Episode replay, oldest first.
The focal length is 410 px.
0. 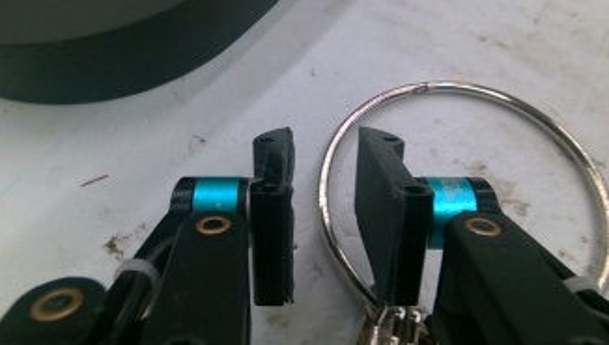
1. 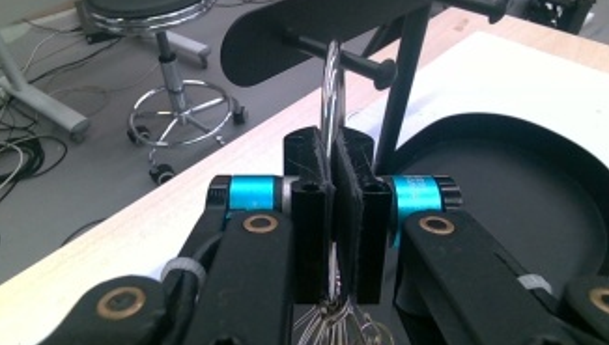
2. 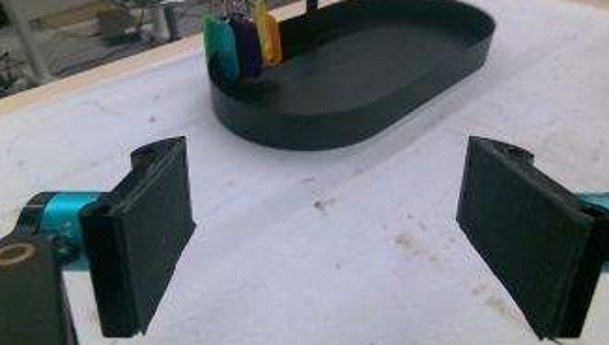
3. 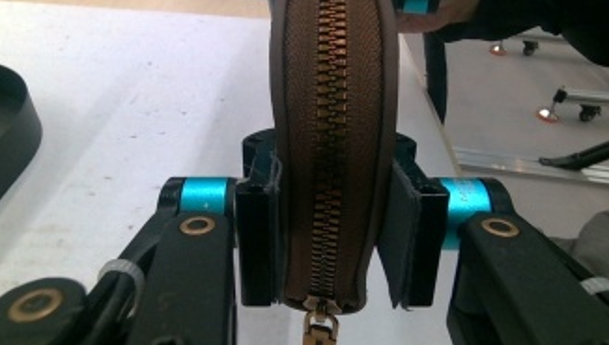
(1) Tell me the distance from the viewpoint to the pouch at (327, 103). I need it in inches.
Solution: 3.3
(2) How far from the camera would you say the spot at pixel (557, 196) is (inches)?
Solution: 47.5
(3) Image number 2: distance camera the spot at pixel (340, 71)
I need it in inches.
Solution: 14.4
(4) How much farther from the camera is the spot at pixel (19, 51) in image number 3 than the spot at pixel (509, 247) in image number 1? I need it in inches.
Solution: 2.3
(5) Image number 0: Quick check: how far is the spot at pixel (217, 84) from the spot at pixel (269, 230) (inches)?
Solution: 3.1
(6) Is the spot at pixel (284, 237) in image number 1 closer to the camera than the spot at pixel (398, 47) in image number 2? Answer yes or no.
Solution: Yes.
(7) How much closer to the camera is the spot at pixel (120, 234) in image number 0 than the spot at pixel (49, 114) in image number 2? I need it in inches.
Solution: 7.8
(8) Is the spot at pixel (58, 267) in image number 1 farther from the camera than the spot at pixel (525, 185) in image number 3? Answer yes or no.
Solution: No.
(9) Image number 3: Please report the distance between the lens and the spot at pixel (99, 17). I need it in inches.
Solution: 16.3
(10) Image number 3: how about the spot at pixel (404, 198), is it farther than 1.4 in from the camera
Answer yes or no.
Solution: Yes.
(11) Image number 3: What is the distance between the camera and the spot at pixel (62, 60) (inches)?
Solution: 13.6
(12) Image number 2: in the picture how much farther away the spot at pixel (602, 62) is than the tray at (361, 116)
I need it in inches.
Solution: 4.4
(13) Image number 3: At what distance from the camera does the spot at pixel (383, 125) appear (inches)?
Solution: 3.4
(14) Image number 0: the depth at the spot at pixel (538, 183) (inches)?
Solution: 5.2
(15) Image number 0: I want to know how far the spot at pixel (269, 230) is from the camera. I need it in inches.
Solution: 3.1
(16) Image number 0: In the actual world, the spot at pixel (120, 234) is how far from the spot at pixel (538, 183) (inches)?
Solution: 5.1
